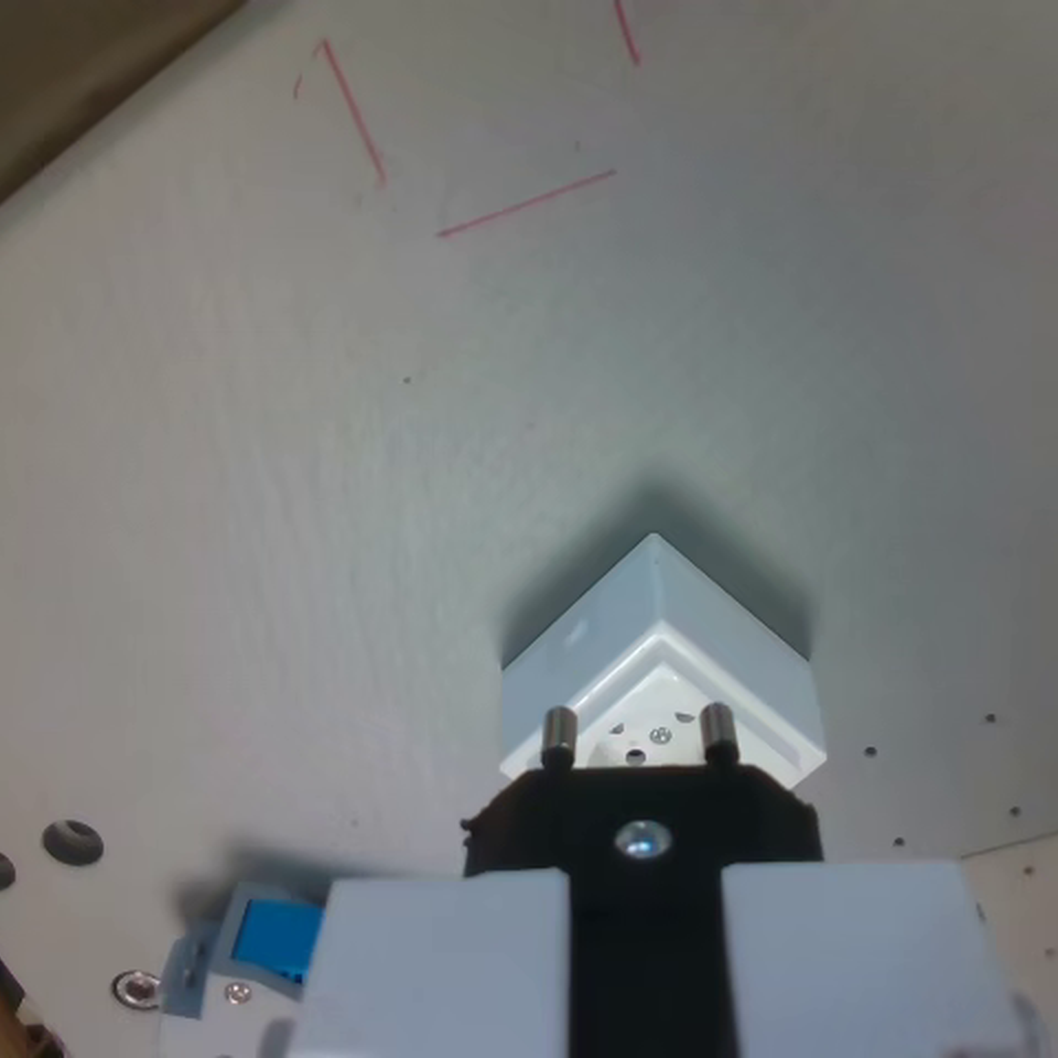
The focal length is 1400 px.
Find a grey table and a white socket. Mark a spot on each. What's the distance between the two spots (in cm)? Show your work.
Grey table: at (785, 331), depth ≈ 33.7 cm
White socket: at (664, 649), depth ≈ 33.1 cm
Difference in the image plane ≈ 8.1 cm
Depth difference = 33.7 − 33.1 = 0.6 cm
Distance = √(difference in the image plane² + depth difference²) = √(8.1² + 0.6²) = 8.1 cm
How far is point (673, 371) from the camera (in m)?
0.343
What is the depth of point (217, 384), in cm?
34.8
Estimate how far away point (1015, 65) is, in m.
0.308
